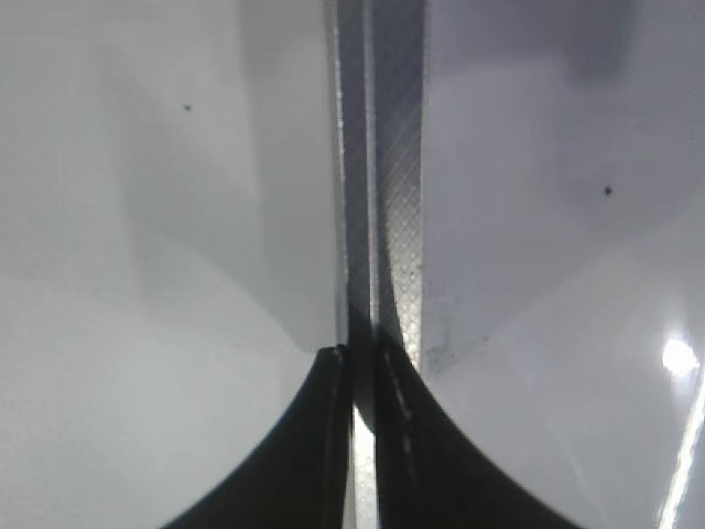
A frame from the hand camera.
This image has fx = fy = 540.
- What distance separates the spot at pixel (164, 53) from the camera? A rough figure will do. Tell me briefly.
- Close to 5 inches.
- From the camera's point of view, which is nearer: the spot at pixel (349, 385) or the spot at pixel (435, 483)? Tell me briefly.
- The spot at pixel (435, 483) is nearer the lens.
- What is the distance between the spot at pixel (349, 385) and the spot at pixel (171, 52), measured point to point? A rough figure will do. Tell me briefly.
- My estimate is 3 inches.
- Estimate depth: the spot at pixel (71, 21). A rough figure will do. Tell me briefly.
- It's 5 inches away.
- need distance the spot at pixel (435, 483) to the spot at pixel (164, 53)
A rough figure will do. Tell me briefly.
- They're about 4 inches apart.
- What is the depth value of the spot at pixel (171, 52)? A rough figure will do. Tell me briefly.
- Estimated at 5 inches.
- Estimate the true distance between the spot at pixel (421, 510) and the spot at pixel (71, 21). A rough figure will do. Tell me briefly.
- About 5 inches.
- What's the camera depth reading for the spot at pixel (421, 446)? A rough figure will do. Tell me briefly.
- Its depth is about 3 inches.
